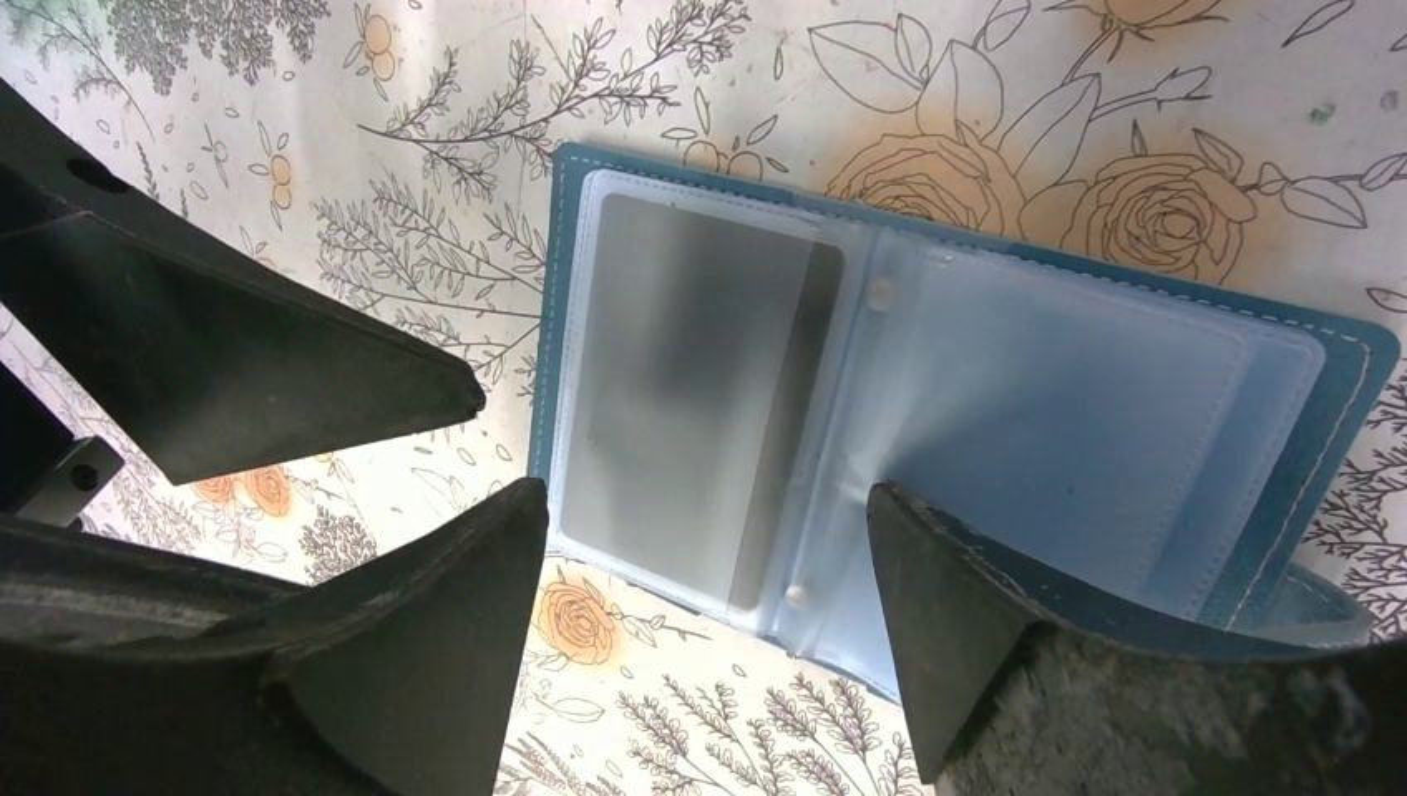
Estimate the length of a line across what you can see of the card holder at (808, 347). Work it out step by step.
Physical size ≈ 16.3 cm
Edge pixels: (539, 375), (1291, 546)
Size in pixels = sqrt((1291 - 539)^2 + (546 - 375)^2) = 771 px
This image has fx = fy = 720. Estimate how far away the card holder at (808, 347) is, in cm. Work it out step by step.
Distance = focal length * physical size / size in pixels = 720 * 16.3 / 771 = 15.2 cm
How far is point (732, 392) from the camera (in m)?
0.16
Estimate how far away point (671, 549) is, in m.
0.18
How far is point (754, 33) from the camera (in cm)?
14.4
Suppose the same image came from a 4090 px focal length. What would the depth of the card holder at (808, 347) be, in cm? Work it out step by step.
Distance = focal length * physical size / size in pixels = 4090 * 16.3 / 771 = 86.5 cm
